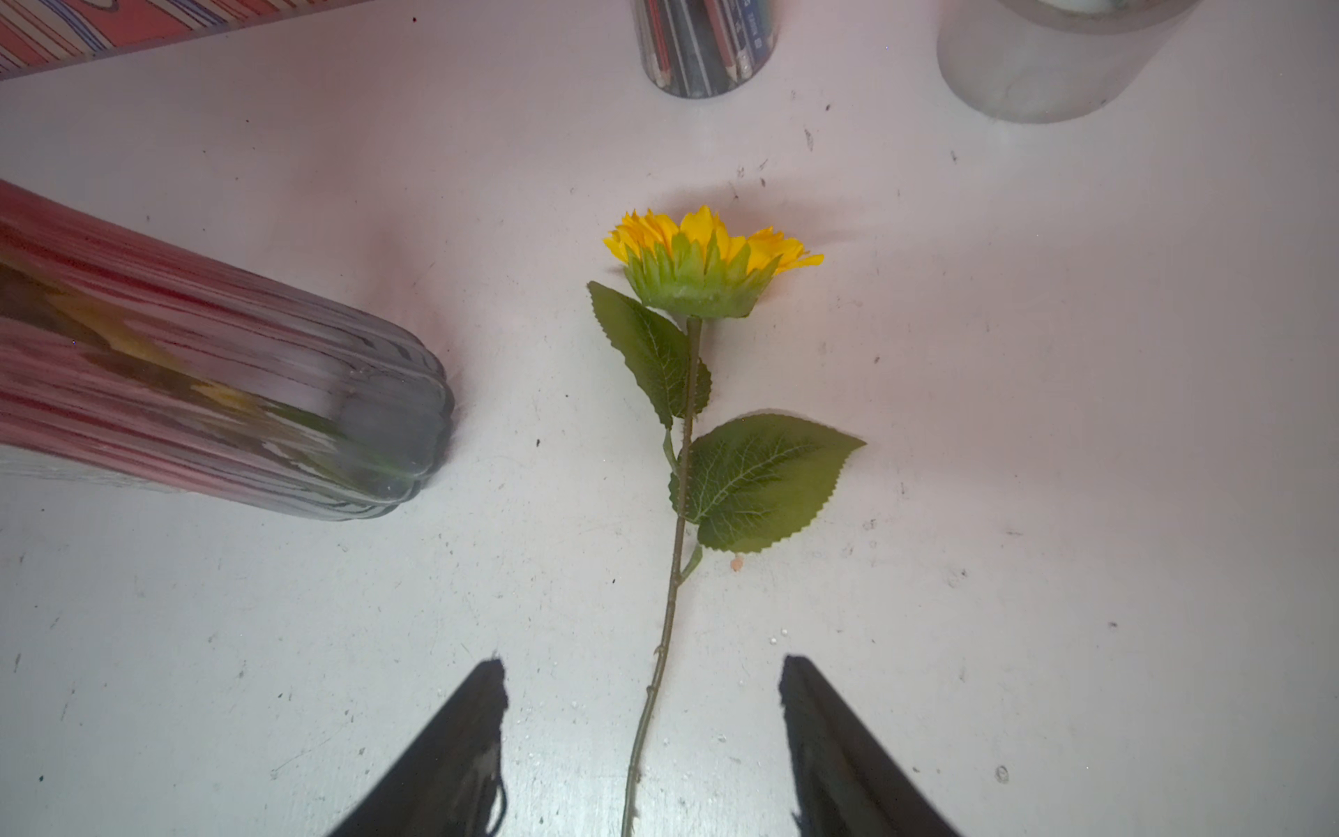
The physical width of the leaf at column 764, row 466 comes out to 7 centimeters.
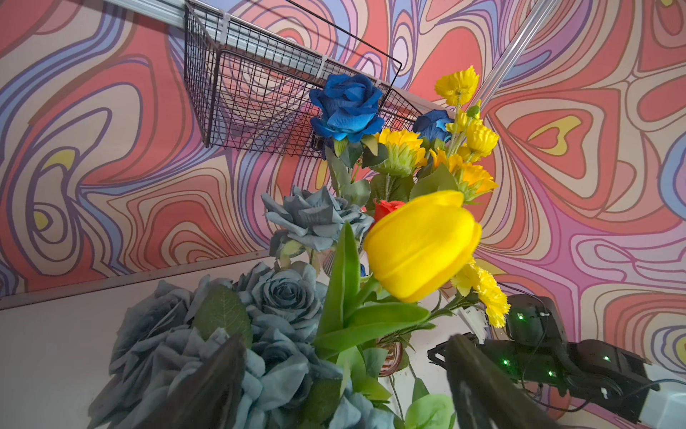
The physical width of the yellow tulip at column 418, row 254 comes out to 4 centimeters.
